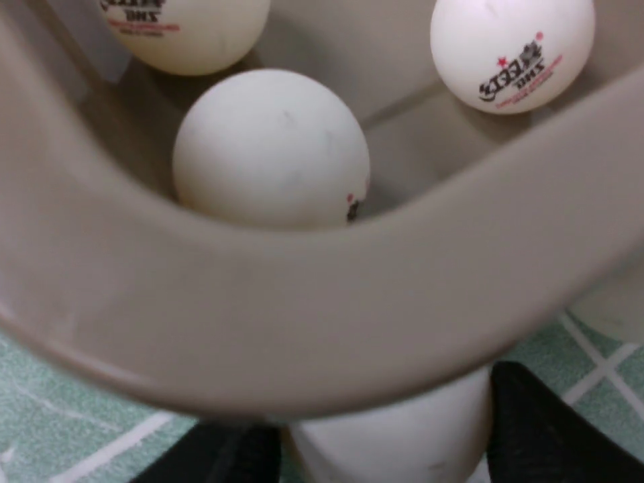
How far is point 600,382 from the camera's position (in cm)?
14.2

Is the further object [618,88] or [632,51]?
[632,51]

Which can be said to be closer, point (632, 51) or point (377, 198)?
point (377, 198)

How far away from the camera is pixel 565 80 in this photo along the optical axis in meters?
0.147

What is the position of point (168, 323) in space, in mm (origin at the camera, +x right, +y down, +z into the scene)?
(-11, 6, 46)

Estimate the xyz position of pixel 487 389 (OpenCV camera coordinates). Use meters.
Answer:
(0.029, 0.026, 0.105)

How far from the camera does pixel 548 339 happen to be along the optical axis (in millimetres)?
145

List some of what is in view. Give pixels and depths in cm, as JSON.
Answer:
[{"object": "white ball", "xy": [389, 430], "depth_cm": 9.4}]

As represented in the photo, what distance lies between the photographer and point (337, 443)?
0.095 metres

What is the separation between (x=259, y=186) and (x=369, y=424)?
4.5cm

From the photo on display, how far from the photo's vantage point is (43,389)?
0.129 m

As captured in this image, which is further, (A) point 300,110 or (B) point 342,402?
(A) point 300,110

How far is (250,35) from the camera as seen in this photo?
142mm

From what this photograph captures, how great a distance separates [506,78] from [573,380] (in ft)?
0.242

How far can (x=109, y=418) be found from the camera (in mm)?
128

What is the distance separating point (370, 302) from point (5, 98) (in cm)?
3.3

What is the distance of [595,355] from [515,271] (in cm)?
11.0

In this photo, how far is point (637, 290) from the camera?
0.402ft
